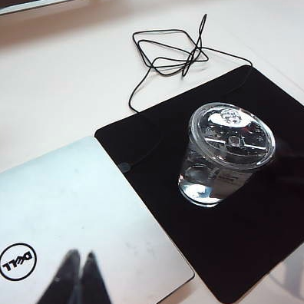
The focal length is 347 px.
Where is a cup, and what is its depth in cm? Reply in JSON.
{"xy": [224, 153], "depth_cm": 37.9}
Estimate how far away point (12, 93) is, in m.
0.57
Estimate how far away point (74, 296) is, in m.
0.36
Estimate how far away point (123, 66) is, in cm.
64.3
